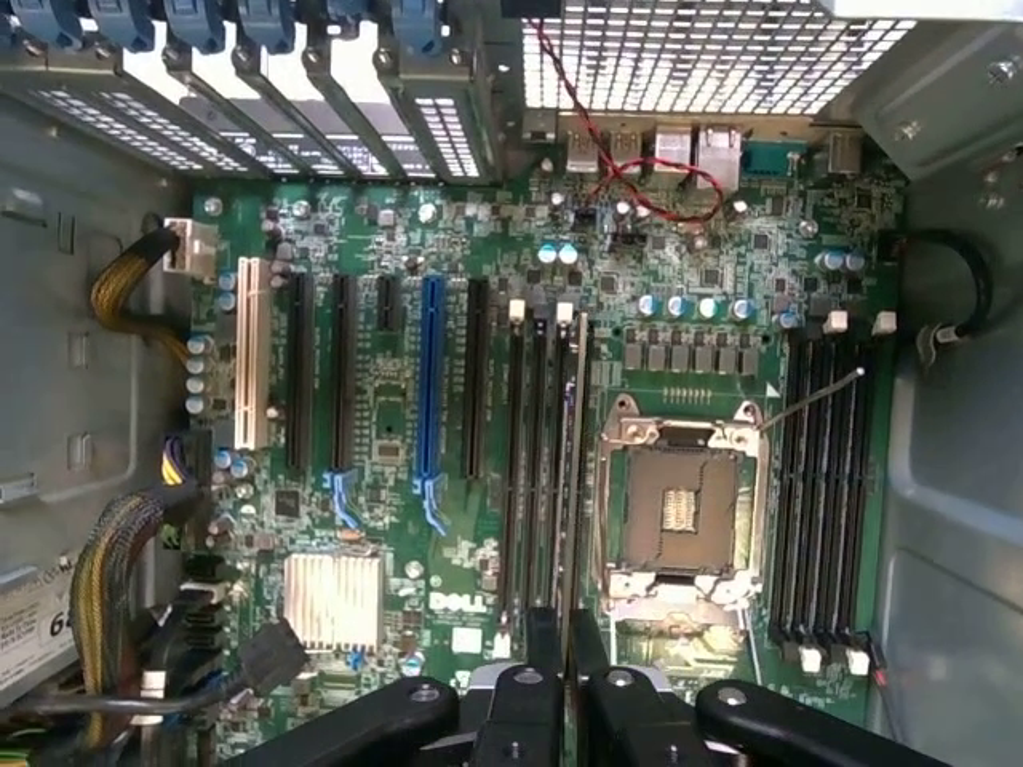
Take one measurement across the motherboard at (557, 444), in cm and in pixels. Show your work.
Physical size: about 30.6 cm
Endpoints: (215, 462), (886, 428)
Size in the image = sqrt((886 - 215)^2 + (462 - 428)^2) = 672 px
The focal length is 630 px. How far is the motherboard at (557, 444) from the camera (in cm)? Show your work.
Distance = focal length * physical size / size in the image = 630 * 30.6 / 672 = 28.7 cm
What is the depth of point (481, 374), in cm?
28.4
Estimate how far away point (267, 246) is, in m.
0.291
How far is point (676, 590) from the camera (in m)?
0.285
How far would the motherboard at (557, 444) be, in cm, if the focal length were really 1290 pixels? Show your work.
Distance = focal length * physical size / size in the image = 1290 * 30.6 / 672 = 58.7 cm
